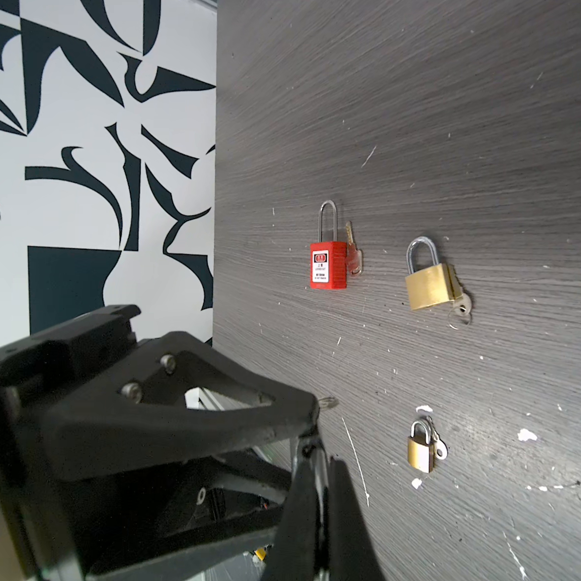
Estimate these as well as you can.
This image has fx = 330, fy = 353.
**Is the width of the brass padlock located at 433,286 above 8 centimetres?**
no

**Estimate the physical length of the brass padlock located at 433,286 from the picture. Measure in centimetres. A rough figure will do. Spell it out.**
six centimetres

**For the log: distance between the red padlock located at 328,253 and the brass padlock located at 433,286? Measure in centimetres. A rough figure will do. Spell it out.**
twelve centimetres

**Is the red padlock located at 328,253 nearer the camera than the brass padlock located at 433,286, or is it the reverse?**
the brass padlock

